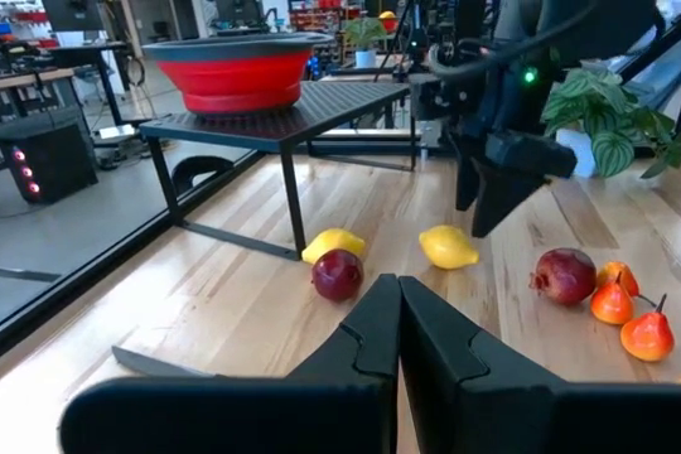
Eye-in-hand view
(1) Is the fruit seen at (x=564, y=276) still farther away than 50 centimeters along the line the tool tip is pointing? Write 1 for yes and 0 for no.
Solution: 0
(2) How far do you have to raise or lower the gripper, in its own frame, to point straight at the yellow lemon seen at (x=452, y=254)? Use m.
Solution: 0.106 meters down.
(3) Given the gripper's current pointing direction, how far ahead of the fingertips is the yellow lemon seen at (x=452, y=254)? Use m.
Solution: 0.279 meters.
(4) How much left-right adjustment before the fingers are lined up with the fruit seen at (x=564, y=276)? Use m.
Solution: 0.162 meters to the right.
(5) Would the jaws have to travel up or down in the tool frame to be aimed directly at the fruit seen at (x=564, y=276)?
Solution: Down.
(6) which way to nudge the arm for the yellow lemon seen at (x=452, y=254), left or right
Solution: Right.
